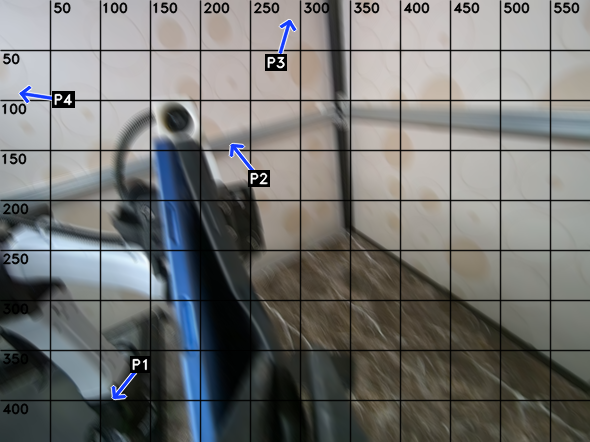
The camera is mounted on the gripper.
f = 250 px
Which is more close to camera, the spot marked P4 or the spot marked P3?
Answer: The spot marked P4
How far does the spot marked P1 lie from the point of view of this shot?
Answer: 16.4 inches
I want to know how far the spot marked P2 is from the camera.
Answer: 27.5 inches
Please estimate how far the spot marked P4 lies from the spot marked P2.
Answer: 16.8 inches
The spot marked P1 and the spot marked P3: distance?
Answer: 34.6 inches
